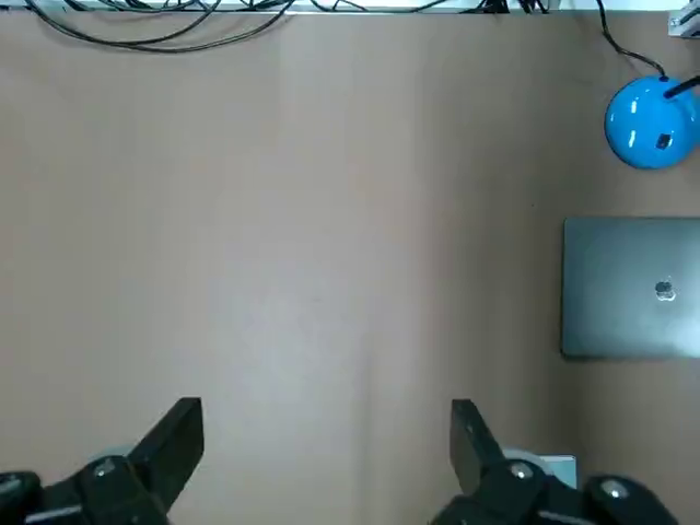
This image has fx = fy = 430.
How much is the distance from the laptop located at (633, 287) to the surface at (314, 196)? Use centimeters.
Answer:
51.9 cm
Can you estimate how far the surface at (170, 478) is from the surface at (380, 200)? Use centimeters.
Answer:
58.6 cm
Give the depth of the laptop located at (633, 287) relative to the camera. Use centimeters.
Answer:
65.5 cm
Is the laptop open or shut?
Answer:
The laptop is shut.
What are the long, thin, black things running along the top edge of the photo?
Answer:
Black cables
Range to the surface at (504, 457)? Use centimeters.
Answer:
10.5 cm
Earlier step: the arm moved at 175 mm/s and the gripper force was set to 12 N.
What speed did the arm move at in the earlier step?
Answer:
175 mm/s
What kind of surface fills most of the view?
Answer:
It is a plain, smooth, brownish-beige surface, like a tabletop.
